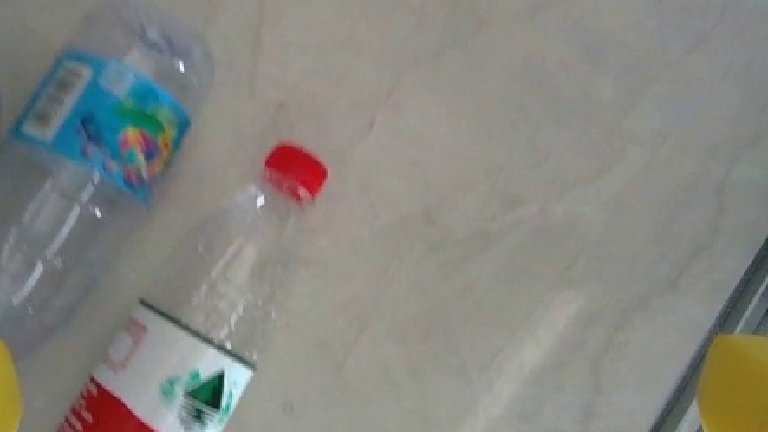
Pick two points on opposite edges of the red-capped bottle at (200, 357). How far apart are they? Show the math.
True span ≈ 5.8 cm
Edges: (133, 314), (245, 386)
Span in pixels = √((245 - 133)² + (386 - 314)²) = 133 px
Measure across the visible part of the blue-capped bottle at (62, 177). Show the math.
True span ≈ 6.9 cm
Edges: (3, 139), (134, 224)
Span in pixels = √((134 - 3)² + (224 - 139)²) = 156 px
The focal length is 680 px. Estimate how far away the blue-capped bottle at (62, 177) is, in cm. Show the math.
Depth = focal length × true span / span in pixels = 680 × 6.9 / 156 = 30.1 cm
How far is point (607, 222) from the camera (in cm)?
41.9
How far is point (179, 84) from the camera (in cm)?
32.5
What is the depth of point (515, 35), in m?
0.441
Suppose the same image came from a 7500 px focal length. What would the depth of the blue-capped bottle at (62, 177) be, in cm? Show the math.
Depth = focal length × true span / span in pixels = 7500 × 6.9 / 156 = 331.7 cm
